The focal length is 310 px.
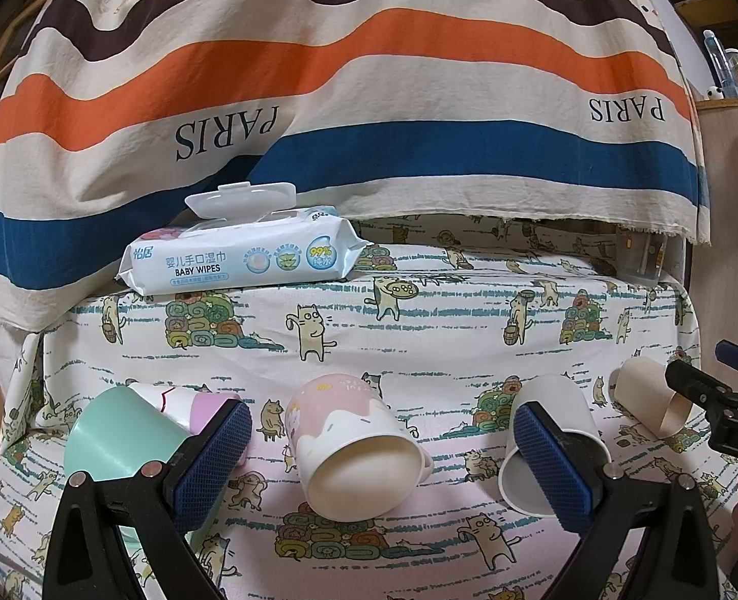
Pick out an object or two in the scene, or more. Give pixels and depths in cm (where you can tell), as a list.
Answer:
- teal cup (115,438)
- hanging striped cloth (357,99): 26.8 cm
- white mug (548,393): 22.2 cm
- beige paper cup (652,397)
- pink-white cup (189,405): 21.5 cm
- pink-and-white mug (349,440): 16.6 cm

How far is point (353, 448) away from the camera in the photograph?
0.196 m

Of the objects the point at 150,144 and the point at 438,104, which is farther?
the point at 438,104

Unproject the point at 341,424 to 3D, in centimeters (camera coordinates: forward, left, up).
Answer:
(18.0, 1.7, -7.6)

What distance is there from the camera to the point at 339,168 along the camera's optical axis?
0.307 meters

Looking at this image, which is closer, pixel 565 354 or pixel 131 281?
pixel 131 281

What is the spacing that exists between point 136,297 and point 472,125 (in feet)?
1.254

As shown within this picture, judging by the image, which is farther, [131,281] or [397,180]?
[397,180]

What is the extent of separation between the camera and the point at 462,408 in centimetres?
30.5

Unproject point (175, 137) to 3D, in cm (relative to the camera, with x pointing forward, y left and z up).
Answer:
(20.6, 16.8, 14.1)

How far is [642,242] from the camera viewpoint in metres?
0.305

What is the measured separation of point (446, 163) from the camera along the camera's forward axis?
12.24 inches

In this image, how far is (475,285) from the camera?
276 millimetres

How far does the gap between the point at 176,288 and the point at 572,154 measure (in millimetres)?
452

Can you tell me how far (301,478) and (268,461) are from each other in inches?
3.79

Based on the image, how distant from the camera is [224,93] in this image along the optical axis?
0.221 metres

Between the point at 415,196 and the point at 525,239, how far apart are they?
230 mm

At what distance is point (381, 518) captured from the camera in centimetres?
18.7
